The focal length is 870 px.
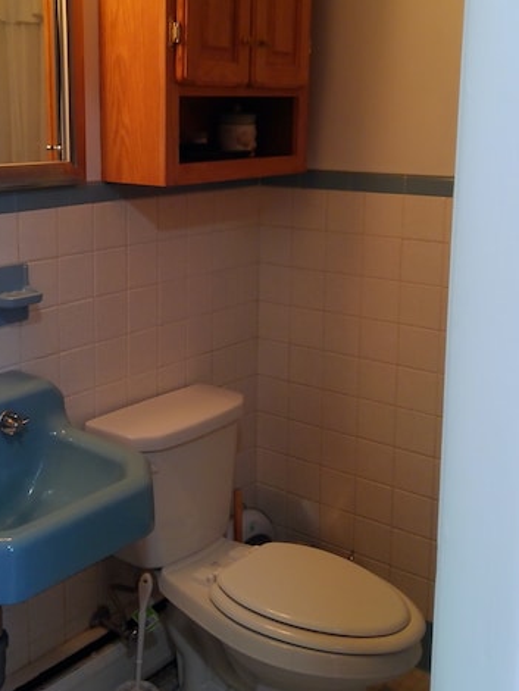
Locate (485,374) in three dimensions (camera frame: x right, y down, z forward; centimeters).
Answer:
(10, 1, 39)

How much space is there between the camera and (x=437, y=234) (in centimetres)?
216

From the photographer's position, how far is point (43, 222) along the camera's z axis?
5.90 ft

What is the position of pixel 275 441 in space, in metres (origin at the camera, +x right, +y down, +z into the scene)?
(0.04, 0.28, 2.58)

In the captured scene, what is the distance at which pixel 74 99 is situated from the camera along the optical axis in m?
1.80

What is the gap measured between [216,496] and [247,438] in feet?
1.48

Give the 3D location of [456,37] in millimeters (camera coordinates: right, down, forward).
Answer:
(463, -727, 2043)

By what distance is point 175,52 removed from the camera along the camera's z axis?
1.78m

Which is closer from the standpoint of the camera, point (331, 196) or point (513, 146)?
point (513, 146)

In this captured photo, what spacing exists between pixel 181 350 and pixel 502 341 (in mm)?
1888

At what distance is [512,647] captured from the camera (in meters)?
0.41

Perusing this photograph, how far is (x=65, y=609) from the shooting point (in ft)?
6.82

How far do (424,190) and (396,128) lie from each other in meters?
0.17

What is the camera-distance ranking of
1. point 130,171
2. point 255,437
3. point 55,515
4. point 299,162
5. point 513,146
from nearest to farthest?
point 513,146 < point 55,515 < point 130,171 < point 299,162 < point 255,437

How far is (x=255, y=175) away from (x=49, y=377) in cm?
69

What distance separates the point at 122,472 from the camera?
1719 millimetres

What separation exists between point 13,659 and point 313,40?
1.69 m

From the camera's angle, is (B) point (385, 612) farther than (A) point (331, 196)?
No

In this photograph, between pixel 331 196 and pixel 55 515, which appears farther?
pixel 331 196

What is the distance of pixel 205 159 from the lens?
6.66ft

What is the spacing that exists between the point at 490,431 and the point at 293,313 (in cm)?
207

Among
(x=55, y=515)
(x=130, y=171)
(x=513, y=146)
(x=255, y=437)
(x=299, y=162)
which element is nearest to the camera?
(x=513, y=146)

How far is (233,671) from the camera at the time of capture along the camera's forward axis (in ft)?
6.92
